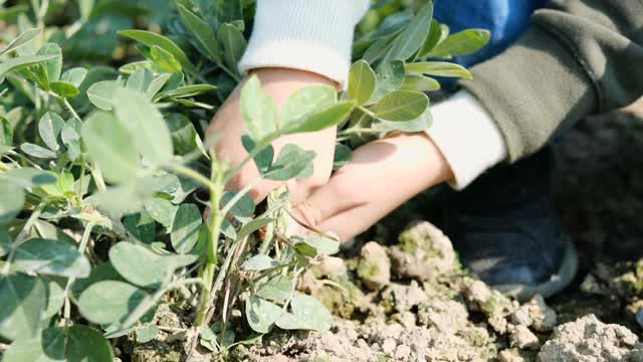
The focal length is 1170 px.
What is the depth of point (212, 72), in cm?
89.0
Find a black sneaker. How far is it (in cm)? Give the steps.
Position in the image: (512, 229)
Endpoints: (486, 173), (546, 297)
Apparent size = sqrt((546 - 486)**2 + (297 - 173)**2) = 138 px
Physical size ~ 11.3 cm
Distance = focal length * physical size / apparent size = 1170 * 11.3 / 138 = 95.8 cm
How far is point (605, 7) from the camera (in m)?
0.903
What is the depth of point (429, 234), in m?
0.888
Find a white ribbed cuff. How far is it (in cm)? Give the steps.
Position in the image: (466, 138)
Endpoints: (451, 97), (479, 175)
Apparent size = sqrt((479 - 451)**2 + (175 - 97)**2) = 83 px
Physical size ~ 6.3 cm
Distance = focal length * physical size / apparent size = 1170 * 6.3 / 83 = 88.8 cm
